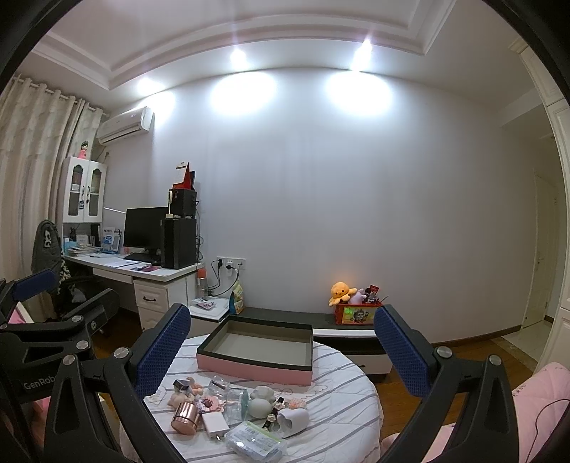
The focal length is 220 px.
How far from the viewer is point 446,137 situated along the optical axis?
1.38 meters

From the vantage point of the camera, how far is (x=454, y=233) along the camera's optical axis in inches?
56.03

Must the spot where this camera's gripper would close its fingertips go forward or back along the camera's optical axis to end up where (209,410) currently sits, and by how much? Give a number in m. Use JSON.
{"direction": "forward", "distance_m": 0.162}

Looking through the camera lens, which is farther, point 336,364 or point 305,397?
point 336,364

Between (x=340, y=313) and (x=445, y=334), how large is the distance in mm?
1178

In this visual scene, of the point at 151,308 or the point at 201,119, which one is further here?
the point at 201,119

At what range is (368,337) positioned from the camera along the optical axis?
1.21 metres

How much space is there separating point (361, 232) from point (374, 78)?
1.45 m

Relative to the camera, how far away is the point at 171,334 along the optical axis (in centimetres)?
9.3

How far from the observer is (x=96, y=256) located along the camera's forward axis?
4.922 ft

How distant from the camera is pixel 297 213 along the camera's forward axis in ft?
5.19

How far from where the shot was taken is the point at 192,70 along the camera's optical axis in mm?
1460

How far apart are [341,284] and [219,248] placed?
0.95 m

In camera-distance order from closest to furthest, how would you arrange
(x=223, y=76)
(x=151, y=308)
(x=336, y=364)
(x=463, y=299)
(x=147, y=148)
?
1. (x=336, y=364)
2. (x=151, y=308)
3. (x=463, y=299)
4. (x=223, y=76)
5. (x=147, y=148)

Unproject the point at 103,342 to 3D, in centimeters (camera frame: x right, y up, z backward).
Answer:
(-150.2, -83.3, -126.9)

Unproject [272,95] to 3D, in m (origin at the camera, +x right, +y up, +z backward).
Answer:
(-0.070, 1.269, -1.563)

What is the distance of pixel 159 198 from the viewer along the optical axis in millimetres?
1733

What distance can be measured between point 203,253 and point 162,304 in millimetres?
589

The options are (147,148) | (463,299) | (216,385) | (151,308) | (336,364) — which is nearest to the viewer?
(216,385)

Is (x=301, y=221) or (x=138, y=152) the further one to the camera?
(x=138, y=152)

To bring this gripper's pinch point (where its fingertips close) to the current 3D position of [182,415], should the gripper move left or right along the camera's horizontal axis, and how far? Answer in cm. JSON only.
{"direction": "left", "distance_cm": 16.1}

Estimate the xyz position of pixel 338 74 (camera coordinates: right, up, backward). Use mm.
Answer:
(518, 1513, -1478)

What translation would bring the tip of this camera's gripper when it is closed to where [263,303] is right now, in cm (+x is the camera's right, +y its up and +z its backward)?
(-13.3, -42.3, -152.3)

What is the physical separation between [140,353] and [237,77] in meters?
2.24

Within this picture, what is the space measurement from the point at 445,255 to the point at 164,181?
98.87 inches

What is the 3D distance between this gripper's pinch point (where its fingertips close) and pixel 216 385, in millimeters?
370

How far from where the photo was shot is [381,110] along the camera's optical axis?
4.778 ft
